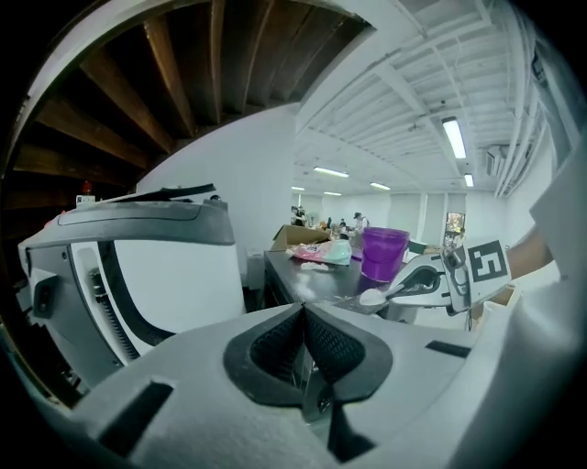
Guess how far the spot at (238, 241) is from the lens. 147.7 cm.
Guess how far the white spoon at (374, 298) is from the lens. 20.9 cm.
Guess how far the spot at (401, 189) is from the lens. 486.7 cm.
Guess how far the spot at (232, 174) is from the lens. 131.2 cm.
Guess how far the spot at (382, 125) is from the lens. 172.7 cm.
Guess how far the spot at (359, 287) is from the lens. 38.0 cm.
